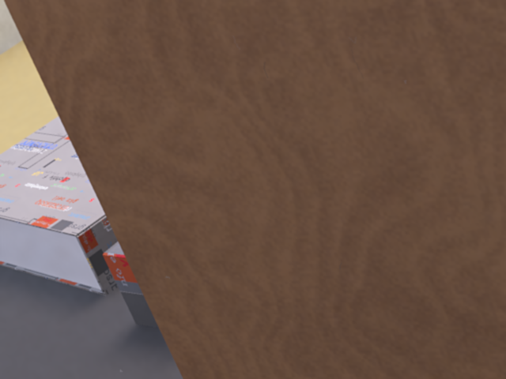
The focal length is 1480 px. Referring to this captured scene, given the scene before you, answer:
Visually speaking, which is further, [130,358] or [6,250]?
[6,250]

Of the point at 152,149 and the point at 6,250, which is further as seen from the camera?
the point at 6,250

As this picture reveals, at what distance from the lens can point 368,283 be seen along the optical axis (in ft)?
1.22

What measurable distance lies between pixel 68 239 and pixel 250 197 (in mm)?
348

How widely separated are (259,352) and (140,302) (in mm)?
258

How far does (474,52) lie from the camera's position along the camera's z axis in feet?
1.05

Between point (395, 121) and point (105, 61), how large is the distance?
3.07 inches

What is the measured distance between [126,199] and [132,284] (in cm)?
26.1

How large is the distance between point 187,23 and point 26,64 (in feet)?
12.10

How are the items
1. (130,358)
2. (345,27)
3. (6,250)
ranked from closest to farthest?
(345,27) → (130,358) → (6,250)

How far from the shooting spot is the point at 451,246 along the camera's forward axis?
35.2cm

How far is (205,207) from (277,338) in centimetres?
4.3

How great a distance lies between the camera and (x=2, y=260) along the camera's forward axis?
2.586 ft

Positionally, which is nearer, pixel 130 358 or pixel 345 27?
pixel 345 27

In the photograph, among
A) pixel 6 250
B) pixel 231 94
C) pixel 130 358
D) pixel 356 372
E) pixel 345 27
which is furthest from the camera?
pixel 6 250

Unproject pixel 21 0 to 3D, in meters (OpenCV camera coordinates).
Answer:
(-0.058, -0.048, 0.373)

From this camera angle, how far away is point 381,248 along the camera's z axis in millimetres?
363

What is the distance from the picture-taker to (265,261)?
0.38 meters

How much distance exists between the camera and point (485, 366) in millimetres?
368

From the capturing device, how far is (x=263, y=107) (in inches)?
14.00

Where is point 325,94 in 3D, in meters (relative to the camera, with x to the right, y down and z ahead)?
(0.017, -0.022, 0.345)

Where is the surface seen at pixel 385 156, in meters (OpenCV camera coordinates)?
(0.031, -0.008, 0.347)

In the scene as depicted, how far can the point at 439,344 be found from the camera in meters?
0.37
